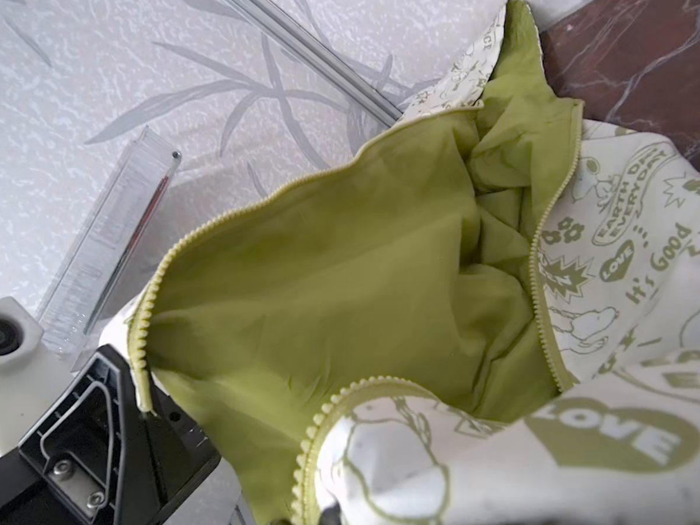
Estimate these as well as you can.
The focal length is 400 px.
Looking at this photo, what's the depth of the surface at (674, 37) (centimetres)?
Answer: About 36.8 centimetres.
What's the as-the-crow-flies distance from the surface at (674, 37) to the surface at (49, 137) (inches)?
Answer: The distance is about 29.8 inches.
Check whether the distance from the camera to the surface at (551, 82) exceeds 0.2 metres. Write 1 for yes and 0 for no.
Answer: 1
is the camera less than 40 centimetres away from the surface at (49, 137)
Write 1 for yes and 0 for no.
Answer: 0
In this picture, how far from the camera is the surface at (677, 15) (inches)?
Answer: It's roughly 14.8 inches from the lens.
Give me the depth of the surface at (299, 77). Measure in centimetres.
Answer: Depth: 77.7 centimetres.
